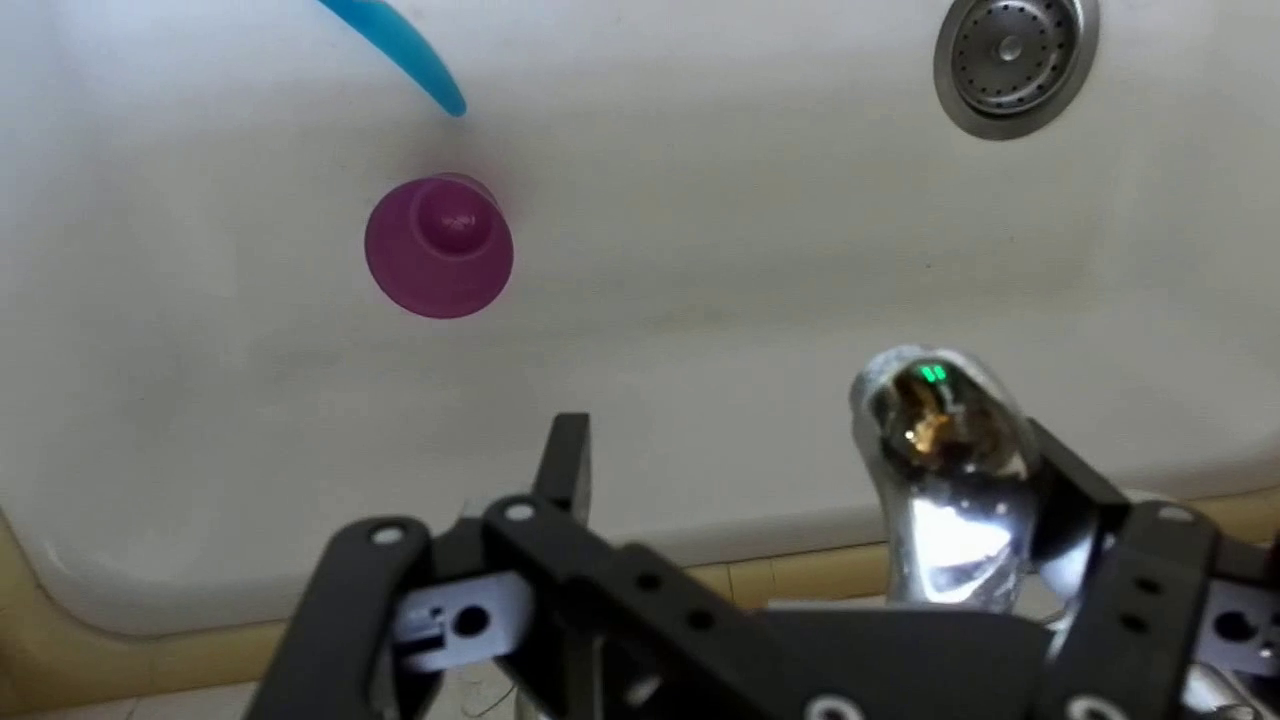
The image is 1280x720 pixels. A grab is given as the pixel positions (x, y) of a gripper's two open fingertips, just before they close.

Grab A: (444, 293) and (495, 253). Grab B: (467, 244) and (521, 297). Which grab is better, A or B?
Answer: B

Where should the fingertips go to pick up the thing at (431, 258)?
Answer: [[373, 198], [515, 266]]

